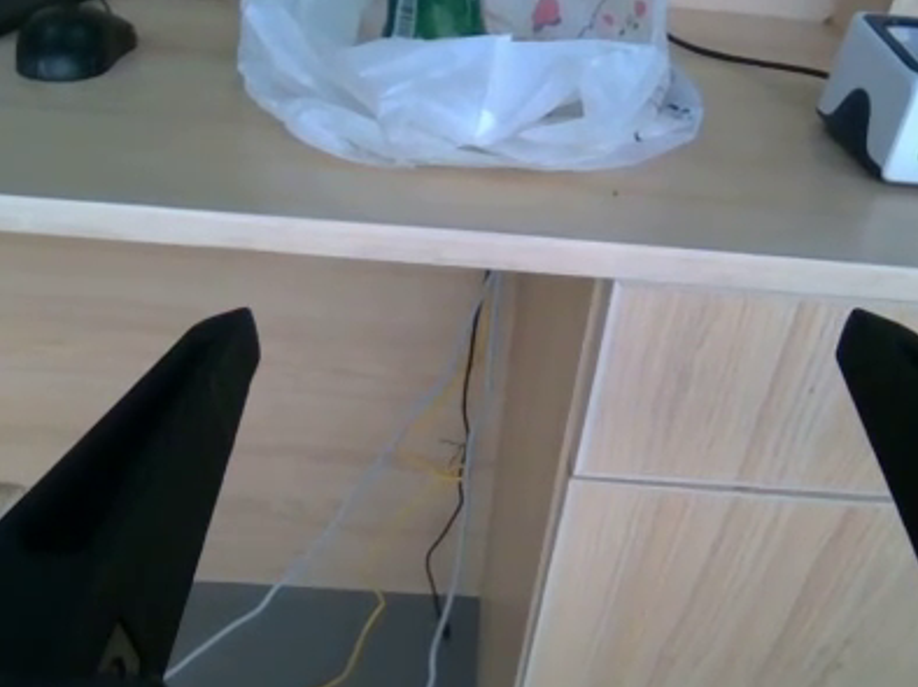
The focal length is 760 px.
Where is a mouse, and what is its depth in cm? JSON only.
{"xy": [75, 38], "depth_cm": 42.6}
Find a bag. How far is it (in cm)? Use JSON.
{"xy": [558, 94], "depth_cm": 30.8}
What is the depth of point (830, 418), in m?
0.384
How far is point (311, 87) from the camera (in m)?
0.372
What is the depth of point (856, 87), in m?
0.430
